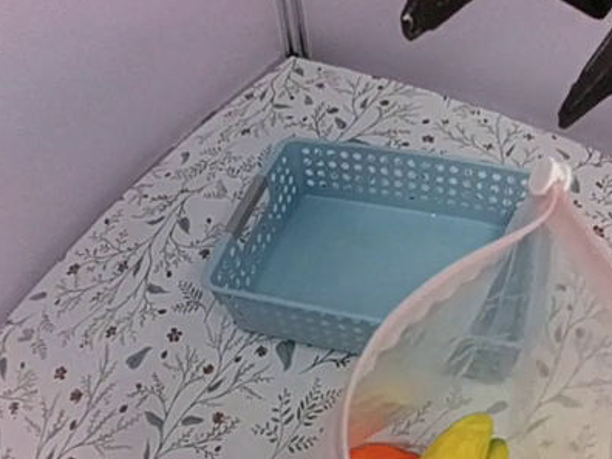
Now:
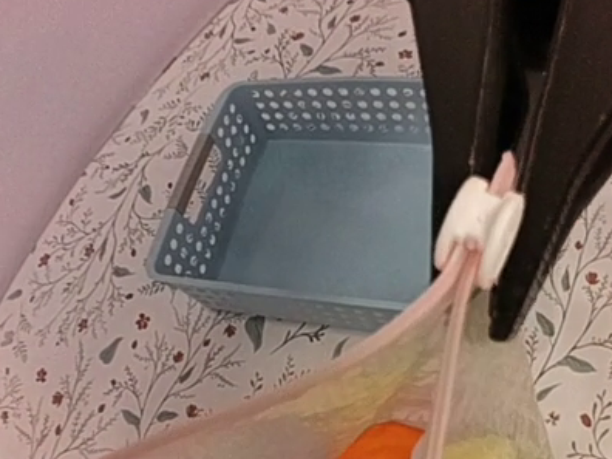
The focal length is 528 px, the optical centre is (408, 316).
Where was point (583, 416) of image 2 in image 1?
[572, 443]
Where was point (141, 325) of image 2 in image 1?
[172, 338]
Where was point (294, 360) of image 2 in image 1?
[321, 381]
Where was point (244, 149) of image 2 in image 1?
[287, 197]
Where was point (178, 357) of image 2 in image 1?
[208, 369]
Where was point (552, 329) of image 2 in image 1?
[547, 372]
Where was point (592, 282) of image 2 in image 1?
[580, 336]
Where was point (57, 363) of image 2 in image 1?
[80, 364]
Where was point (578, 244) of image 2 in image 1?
[569, 306]
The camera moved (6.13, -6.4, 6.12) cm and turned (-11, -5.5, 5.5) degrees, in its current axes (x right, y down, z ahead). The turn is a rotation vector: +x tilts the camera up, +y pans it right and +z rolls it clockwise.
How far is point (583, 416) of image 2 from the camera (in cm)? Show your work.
Same point in image 1: (572, 443)
Lens distortion: too large to triangulate
Depth by eye ≈ 37.7 cm
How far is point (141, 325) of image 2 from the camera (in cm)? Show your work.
Same point in image 1: (172, 338)
Lens distortion: too large to triangulate
Depth by eye ≈ 46.1 cm
